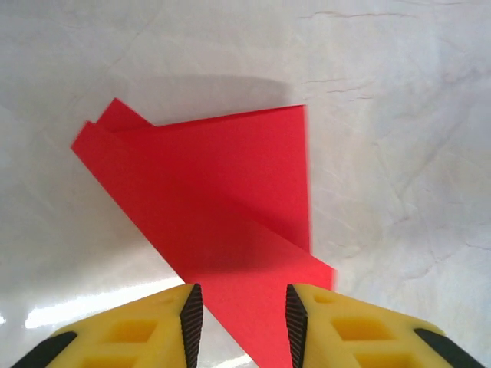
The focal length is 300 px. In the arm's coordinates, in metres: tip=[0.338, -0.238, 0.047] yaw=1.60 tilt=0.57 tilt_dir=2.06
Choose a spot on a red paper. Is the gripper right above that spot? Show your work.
Red paper: at (212, 189)
Spot straight below the gripper: (210, 265)
Offset right in the picture ≈ 0.003 m
Offset up in the picture ≈ 0.029 m
Picture right, in the arm's axes = (cos(yaw), sin(yaw)) = (cos(1.60), sin(1.60)) = (-0.029, 1.000)
Picture up, in the arm's axes = (-sin(yaw), cos(yaw)) = (-1.000, -0.029)
Move = offset right * picture right + offset up * picture up = 0.003 * (-0.029, 1.000) + 0.029 * (-1.000, -0.029) = (-0.029, 0.002) m
New position = tip + move = (0.338, -0.238) + (-0.029, 0.002) = (0.309, -0.236) m
Distance to move = sqrt((-0.029)^2 + 0.002^2) = 0.029 m
Lined up (within 0.02 m)? 0.029 >= 0.02, so no
